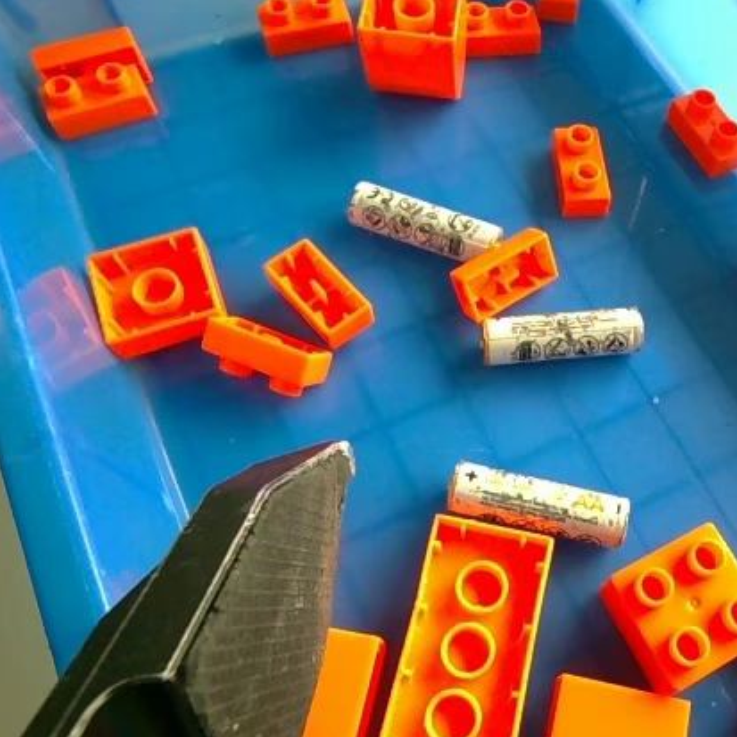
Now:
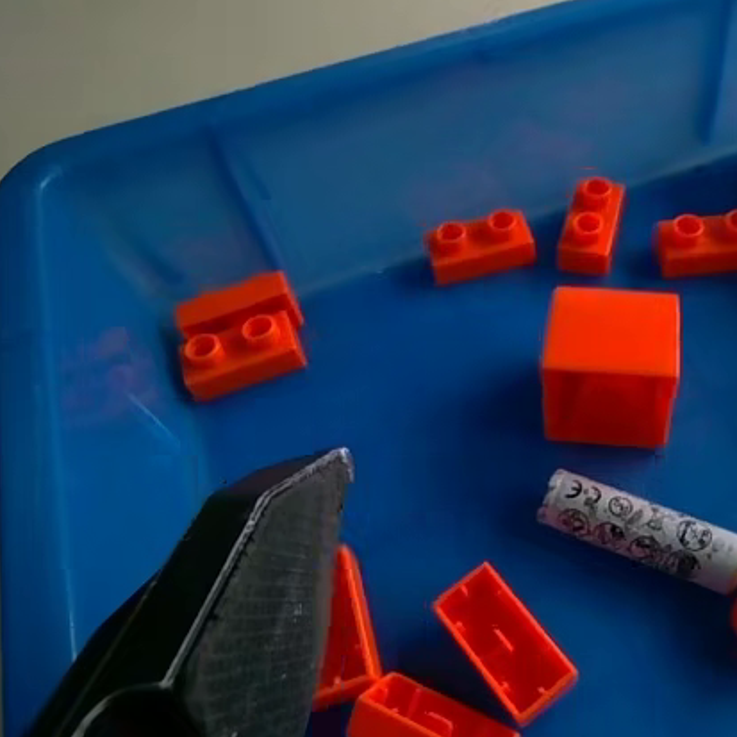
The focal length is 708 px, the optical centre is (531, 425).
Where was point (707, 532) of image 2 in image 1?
[469, 221]
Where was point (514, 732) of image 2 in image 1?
[327, 351]
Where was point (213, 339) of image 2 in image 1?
[69, 81]
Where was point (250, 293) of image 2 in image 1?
[101, 44]
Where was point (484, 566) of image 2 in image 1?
[304, 241]
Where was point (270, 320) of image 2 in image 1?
[120, 68]
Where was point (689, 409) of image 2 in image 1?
[471, 151]
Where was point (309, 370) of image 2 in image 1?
[160, 117]
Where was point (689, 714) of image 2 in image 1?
[454, 340]
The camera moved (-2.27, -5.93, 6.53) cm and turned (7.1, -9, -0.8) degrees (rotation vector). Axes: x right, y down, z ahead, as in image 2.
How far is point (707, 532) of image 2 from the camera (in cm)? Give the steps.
Match in image 1: (469, 221)
Lens distortion: small
Without the rotation = (469, 221) rotated by (-7.1, 9, 0.8) degrees = (583, 313)
Disparity in y = 313 - 532 = -219 px
Pixels from centre = 313 - 425 = -112 px
Depth = (focal length · move down - pixels from centre · move ahead) / disparity = (708 · (-5.93) - (-112) · 6.53) / (-219) = (-4198.44 - (-731.36)) / (-219) = -3467.08 / (-219) = 15.8 cm
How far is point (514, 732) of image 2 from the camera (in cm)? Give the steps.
Match in image 1: (327, 351)
Lens distortion: small
Without the rotation = (327, 351) rotated by (-7.1, 9, 0.8) degrees = (444, 438)
Disparity in y = 438 - 732 = -294 px
Pixels from centre = 438 - 425 = 13 px
Depth = (focal length · move down - pixels from centre · move ahead) / disparity = (708 · (-5.93) - 13 · 6.53) / (-294) = (-4198.44 - 84.89) / (-294) = -4283.33 / (-294) = 14.6 cm
